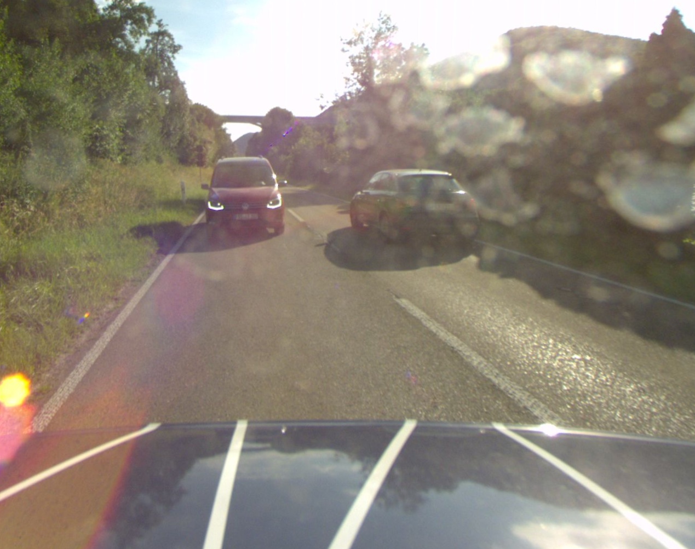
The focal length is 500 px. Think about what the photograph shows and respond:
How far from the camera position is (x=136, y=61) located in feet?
69.6

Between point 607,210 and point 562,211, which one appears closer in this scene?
point 607,210

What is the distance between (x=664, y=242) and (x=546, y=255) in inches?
140

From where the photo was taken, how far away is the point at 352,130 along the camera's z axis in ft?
166

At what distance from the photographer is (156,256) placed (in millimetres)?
8777

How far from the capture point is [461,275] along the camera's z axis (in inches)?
315

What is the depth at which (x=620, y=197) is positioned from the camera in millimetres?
12535

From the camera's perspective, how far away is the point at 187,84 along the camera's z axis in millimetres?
38127

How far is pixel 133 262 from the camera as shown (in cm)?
760

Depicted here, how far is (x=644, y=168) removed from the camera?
12285 millimetres

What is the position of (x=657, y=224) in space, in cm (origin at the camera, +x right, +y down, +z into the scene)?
(619, -118, 1187)

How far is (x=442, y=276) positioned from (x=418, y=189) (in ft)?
4.97

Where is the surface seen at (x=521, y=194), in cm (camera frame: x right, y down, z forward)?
(494, -247, 1600)

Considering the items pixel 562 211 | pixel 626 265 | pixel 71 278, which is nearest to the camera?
pixel 71 278

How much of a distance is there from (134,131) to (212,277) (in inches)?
790

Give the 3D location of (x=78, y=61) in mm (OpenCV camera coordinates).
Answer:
(-10844, -8429, 17336)

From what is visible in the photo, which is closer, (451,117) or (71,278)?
(71,278)

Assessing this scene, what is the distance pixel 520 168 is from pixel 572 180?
2598 millimetres

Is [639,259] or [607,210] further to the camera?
[607,210]

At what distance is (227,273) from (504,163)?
12006 mm

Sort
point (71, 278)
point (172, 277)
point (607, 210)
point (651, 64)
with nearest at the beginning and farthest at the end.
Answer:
point (71, 278)
point (172, 277)
point (651, 64)
point (607, 210)

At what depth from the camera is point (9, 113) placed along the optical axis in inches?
409

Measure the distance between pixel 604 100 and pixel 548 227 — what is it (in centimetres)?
370
